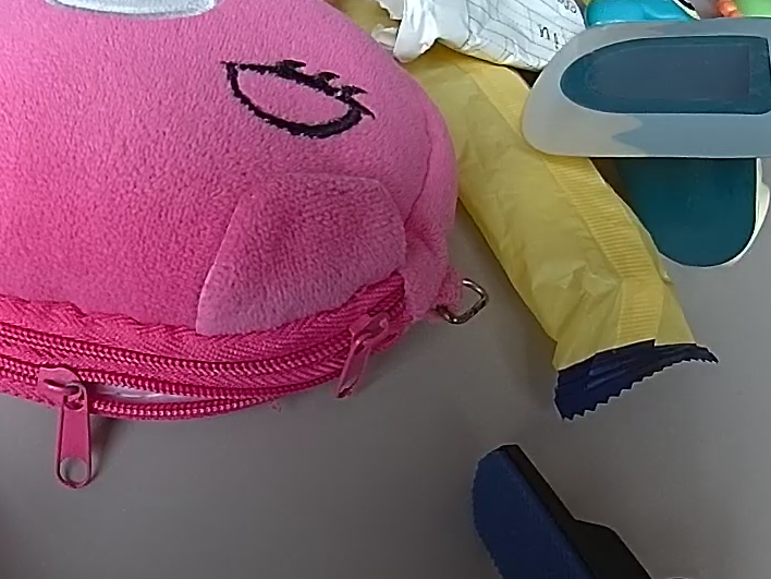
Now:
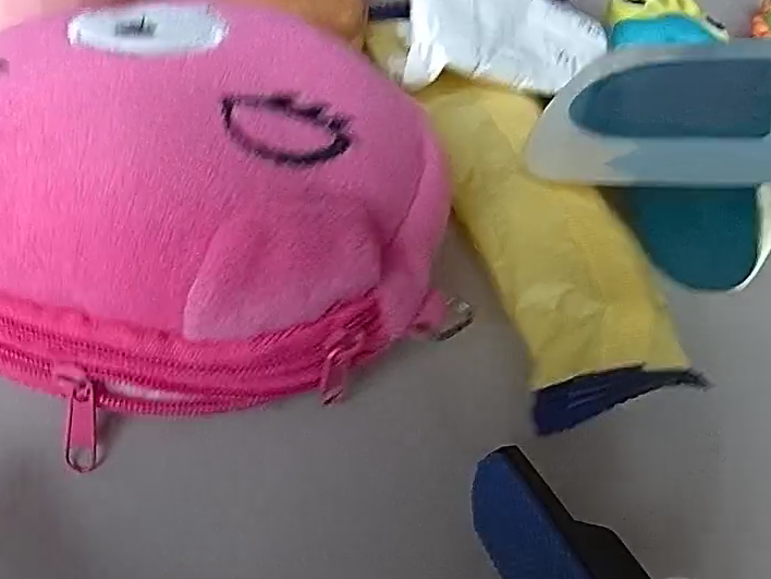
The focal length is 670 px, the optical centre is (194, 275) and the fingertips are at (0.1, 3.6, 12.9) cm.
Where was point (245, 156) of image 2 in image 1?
[258, 126]
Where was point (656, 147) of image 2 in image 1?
[659, 121]
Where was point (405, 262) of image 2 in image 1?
[427, 239]
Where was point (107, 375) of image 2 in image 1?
[102, 377]
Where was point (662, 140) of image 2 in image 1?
[664, 114]
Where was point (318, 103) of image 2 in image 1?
[326, 70]
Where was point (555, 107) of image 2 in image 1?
[545, 82]
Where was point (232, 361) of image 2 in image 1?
[249, 355]
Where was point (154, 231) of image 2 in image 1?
[161, 211]
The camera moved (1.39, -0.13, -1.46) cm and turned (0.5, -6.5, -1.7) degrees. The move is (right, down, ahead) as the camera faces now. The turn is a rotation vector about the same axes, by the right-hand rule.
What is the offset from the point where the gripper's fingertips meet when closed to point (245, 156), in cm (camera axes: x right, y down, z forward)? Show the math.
Same point in image 1: (258, 126)
Lens distortion: small
Corrected for the turn = (258, 126) rotated by (-0.5, 6.5, 1.7) degrees = (340, 133)
Disparity in x = 340 - 245 = 95 px
Pixels from centre = 340 - 194 = 146 px
Depth = (focal length * move right - pixels from centre * move ahead) / disparity = (670 * 1.39 - 146 * (-1.46)) / 95 = (931.3 - (-213.16)) / 95 = 1144.46 / 95 = 12.0 cm
Right of the camera = (x - centre x) * depth / focal length = (245 - 194) * 12.0 / 670 = 0.9 cm
Down from the camera = (y - centre y) * depth / focal length = (156 - 275) * 12.0 / 670 = -2.1 cm
From the fingertips = (right, down, depth) - fingertips = (0.9, -2.1, 12.0) - (0.1, 3.6, 12.9) = (0.8, -5.7, -0.9) cm
Is that point where the fingertips would close? no
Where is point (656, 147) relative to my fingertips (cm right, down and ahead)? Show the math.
Same point in image 1: (659, 121)
Lens distortion: too large to triangulate
Depth by eye: about 12.4 cm
Right of the camera: about 10.5 cm
Down from the camera: about -2.9 cm
From the fingertips = (right, down, depth) - fingertips = (10.5, -2.9, 12.4) - (0.1, 3.6, 12.9) = (10.4, -6.5, -0.5) cm
Is that point where the fingertips would close? no
